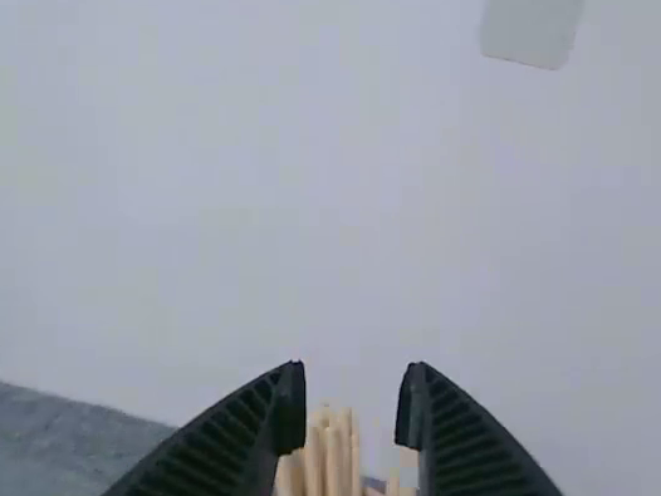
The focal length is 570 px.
Estimate how far from the lens point (546, 151) is.
Answer:
36.1 cm
Need depth of point (19, 96) from the camera.
Answer:
43.3 cm
Estimate the camera's range to point (138, 30).
Answer:
39.9 cm
Based on this photo, what's the distance between point (138, 30) and point (86, 52)?
Answer:
4.4 cm
What's the camera's distance to point (213, 151)?
Answer:
41.2 cm
